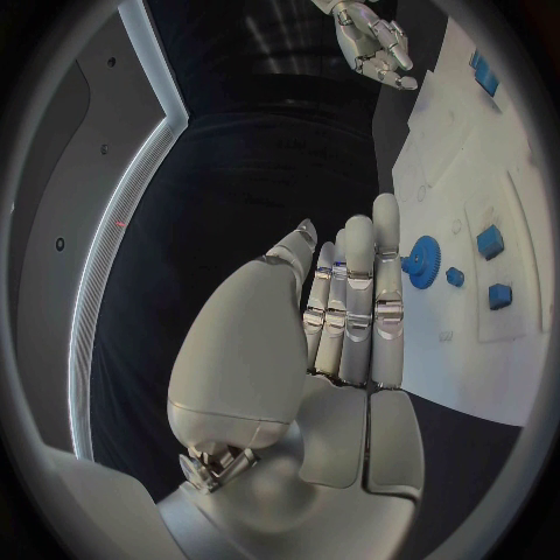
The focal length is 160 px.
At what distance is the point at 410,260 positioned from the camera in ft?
0.59

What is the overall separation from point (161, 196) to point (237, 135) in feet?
2.27

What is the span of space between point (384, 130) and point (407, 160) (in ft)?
0.76

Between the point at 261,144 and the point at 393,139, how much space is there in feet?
2.81

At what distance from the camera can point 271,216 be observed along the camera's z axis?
73.7cm

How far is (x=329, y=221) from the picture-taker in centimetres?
69.6

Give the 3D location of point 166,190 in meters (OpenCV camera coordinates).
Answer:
(-0.903, -0.555, 0.953)

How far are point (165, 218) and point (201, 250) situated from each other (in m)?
0.45

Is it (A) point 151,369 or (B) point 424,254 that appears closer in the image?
(B) point 424,254

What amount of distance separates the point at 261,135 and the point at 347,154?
0.58 m

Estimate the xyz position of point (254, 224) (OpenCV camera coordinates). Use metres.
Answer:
(-0.134, -0.215, 0.737)

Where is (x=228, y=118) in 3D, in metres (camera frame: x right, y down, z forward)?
(-0.482, -1.142, 1.067)

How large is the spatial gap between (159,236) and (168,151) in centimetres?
98.2

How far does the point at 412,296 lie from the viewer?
0.630 feet

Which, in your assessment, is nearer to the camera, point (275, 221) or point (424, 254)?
point (424, 254)

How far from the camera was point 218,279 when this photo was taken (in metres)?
0.69

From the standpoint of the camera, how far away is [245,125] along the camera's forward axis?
98.3cm

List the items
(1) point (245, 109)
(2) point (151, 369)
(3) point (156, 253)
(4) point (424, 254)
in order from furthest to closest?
(1) point (245, 109) > (3) point (156, 253) > (2) point (151, 369) > (4) point (424, 254)

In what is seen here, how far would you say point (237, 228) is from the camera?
0.74 metres

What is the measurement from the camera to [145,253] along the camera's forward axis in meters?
0.82

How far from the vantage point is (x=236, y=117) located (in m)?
1.04

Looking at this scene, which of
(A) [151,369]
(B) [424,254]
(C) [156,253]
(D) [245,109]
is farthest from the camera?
(D) [245,109]

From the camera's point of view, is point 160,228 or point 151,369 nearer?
point 151,369
